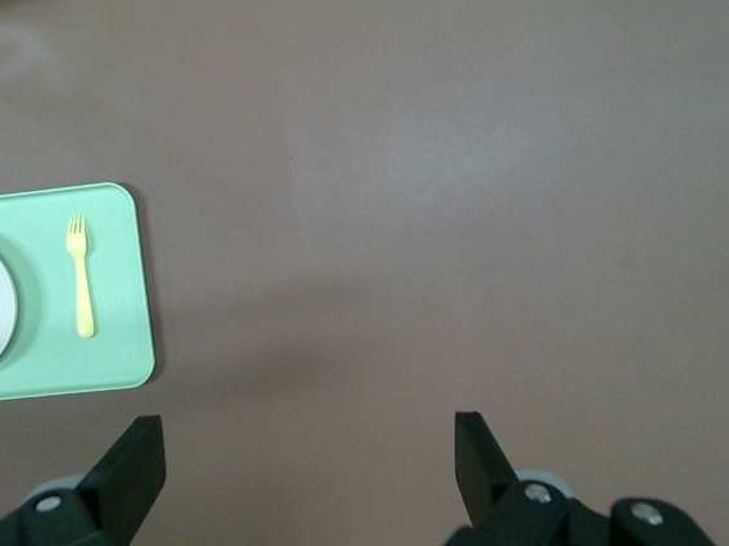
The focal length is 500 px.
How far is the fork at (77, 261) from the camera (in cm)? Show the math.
Physical size ≈ 15.7 cm
Edges: (74, 217), (84, 337)
Size in pixels = √((84 - 74)² + (337 - 217)²) = 120 px
Depth = focal length × physical size / size in pixels = 500 × 15.7 / 120 = 65.4 cm
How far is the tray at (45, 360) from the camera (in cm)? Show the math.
Physical size ≈ 26.5 cm
Edges: (24, 194), (43, 395)
Size in pixels = √((43 - 24)² + (395 - 194)²) = 202 px
Depth = focal length × physical size / size in pixels = 500 × 26.5 / 202 = 65.6 cm
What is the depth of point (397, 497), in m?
0.641
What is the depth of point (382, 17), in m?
0.611
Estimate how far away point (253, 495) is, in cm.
65.1
